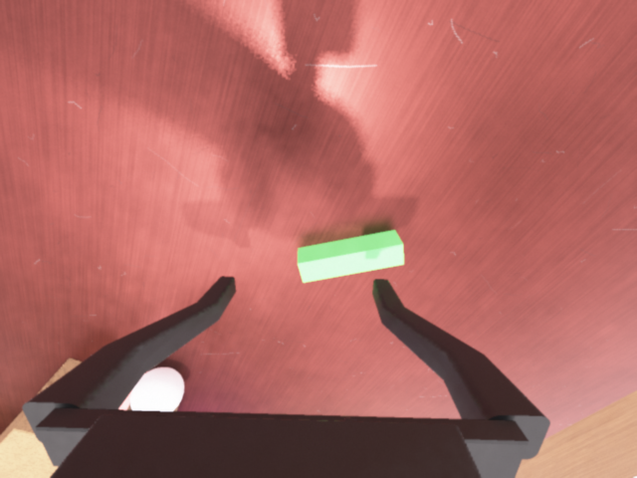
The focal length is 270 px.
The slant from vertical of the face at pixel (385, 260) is 90°.
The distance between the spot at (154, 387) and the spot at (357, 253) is 20.0 centimeters.
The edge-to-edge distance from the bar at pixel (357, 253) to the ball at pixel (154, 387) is 15.5 centimeters.
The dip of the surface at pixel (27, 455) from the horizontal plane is 0°.
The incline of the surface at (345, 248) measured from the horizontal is 90°.
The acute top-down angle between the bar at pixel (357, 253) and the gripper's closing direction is 11°.
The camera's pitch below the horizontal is 57°.
